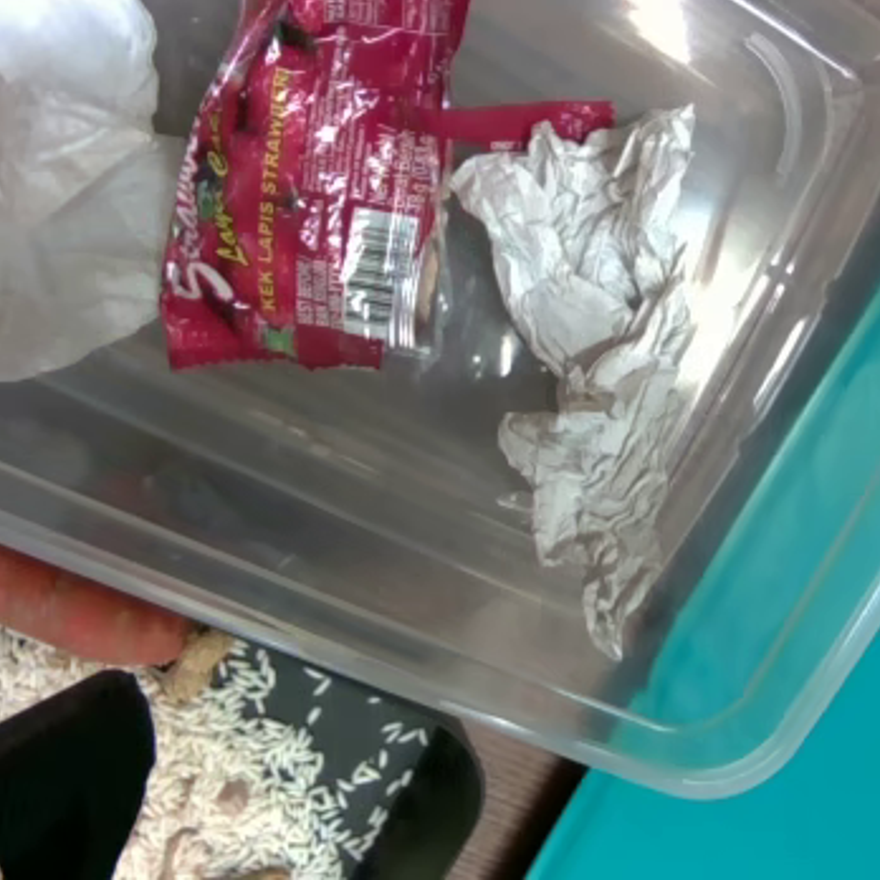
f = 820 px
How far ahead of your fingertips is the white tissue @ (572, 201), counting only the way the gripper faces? 14.2 centimetres
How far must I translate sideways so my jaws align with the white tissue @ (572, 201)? right: 0.8 centimetres
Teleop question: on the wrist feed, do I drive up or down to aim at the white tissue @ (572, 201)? up
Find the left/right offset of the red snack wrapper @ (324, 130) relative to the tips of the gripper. left: 5.2 centimetres
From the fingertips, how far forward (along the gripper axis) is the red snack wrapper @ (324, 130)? 13.8 centimetres
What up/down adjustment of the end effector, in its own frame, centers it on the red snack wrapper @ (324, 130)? up: 5.0 centimetres
